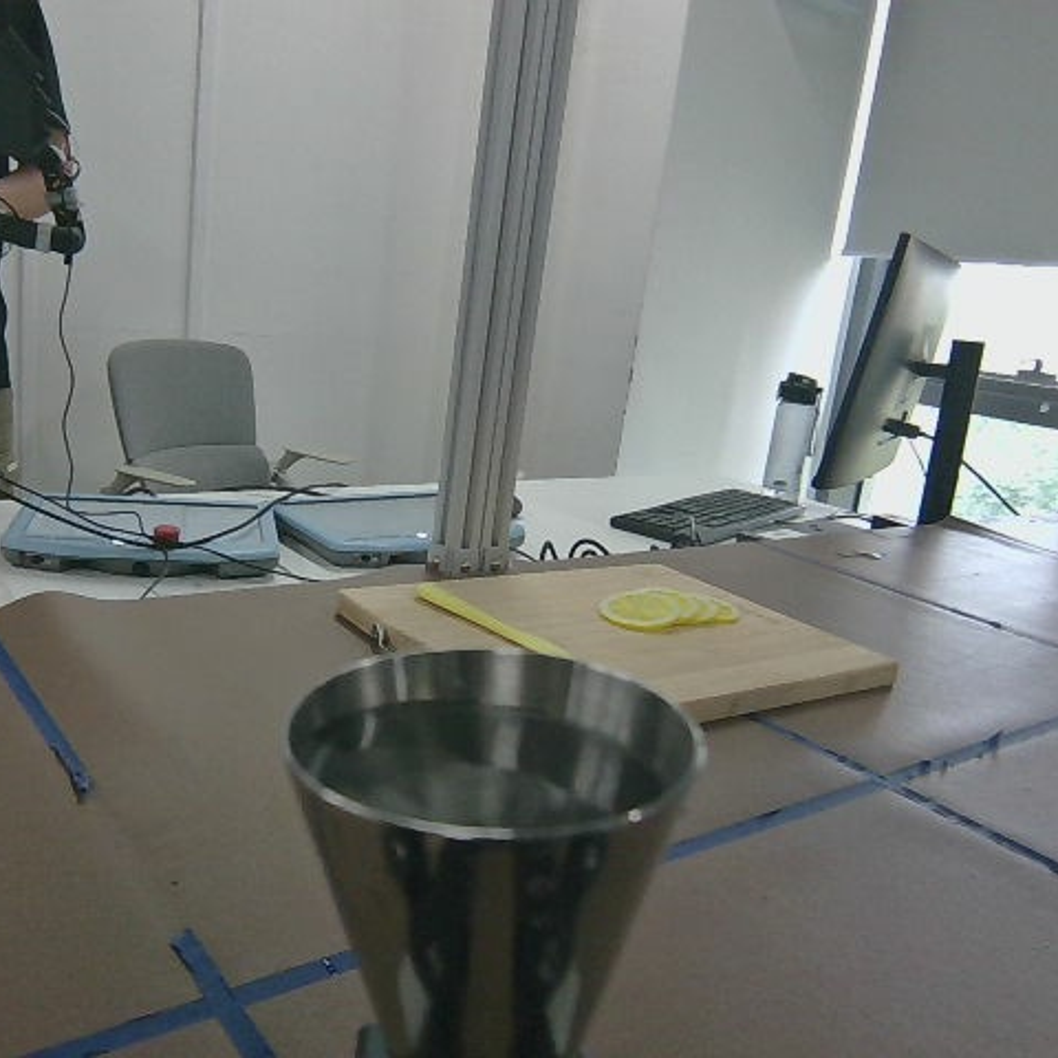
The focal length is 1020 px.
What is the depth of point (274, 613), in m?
0.737
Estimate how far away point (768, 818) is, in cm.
52.4
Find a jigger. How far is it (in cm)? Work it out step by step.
Position in the image: (477, 904)
Opposite edges: (320, 854), (660, 854)
Span in the image = 660 - 320 = 340 px
True span ≈ 6.4 cm
Depth = focal length · true span / span in the image = 1020 · 6.4 / 340 = 19.2 cm
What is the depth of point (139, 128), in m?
2.494
